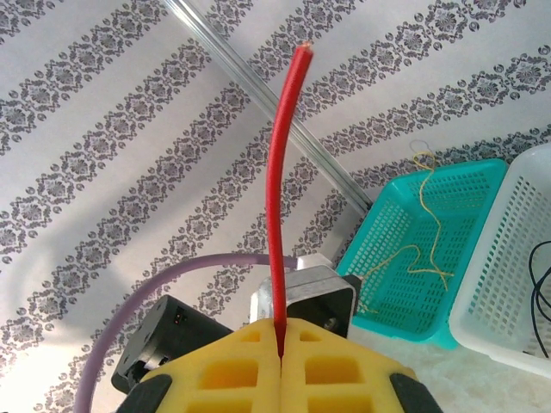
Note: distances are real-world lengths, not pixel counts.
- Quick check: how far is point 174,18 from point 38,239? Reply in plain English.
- Taking depth into account, point 174,18 and point 38,239 are 22.1 inches apart.
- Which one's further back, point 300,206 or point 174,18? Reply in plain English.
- Comparing point 300,206 with point 174,18, the object at greater depth is point 300,206.
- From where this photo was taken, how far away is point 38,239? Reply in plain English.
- Point 38,239 has a depth from the camera of 24.9 inches.
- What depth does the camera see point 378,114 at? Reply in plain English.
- The photo places point 378,114 at a depth of 28.8 inches.
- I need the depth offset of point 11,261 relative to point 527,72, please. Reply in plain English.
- The difference in camera distance, point 11,261 minus point 527,72, is 4.4 inches.
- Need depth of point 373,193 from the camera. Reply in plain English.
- The photo places point 373,193 at a depth of 38.1 inches.
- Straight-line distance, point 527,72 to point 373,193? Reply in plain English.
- Point 527,72 and point 373,193 sit about 19.8 inches from each other.
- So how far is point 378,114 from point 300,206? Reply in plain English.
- From point 378,114 to point 300,206 it is 12.5 inches.
